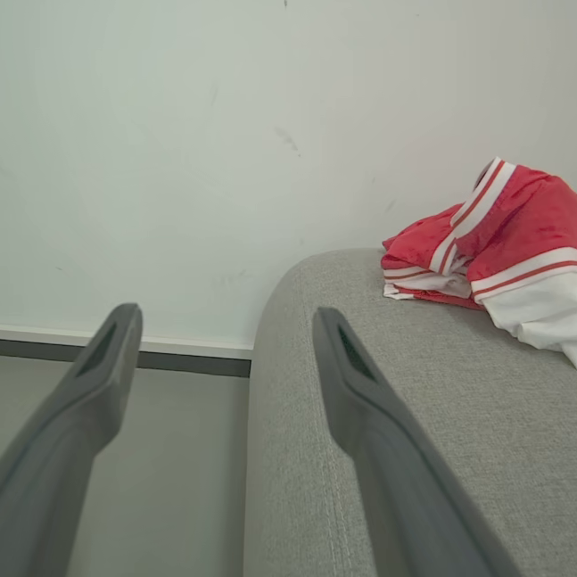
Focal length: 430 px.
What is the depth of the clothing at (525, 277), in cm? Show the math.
Real size ≈ 11.9 cm
Edges: (505, 331), (563, 180)
Size in the image = √((563 - 505)² + (331 - 180)²) = 162 px
Depth = focal length × real size / size in the image = 430 × 11.9 / 162 = 31.6 cm
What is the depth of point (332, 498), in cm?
25.9
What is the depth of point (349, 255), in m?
0.51
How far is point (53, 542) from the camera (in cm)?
6.5
